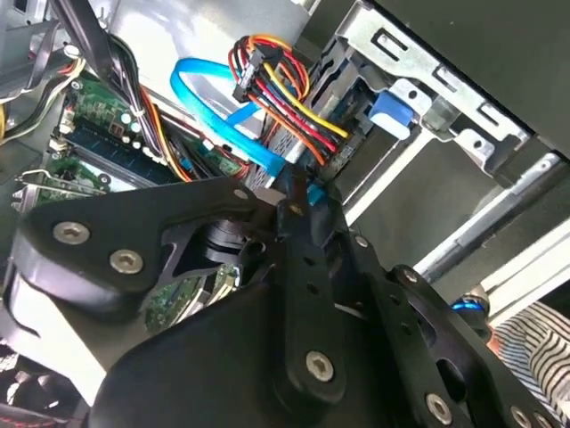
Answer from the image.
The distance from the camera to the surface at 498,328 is 72.9cm.
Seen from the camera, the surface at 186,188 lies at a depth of 9.9cm.
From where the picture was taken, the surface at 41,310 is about 6.7cm away.
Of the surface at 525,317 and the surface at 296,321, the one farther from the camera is the surface at 525,317.
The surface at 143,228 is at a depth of 7.9cm.
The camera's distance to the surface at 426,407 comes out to 6.5cm.
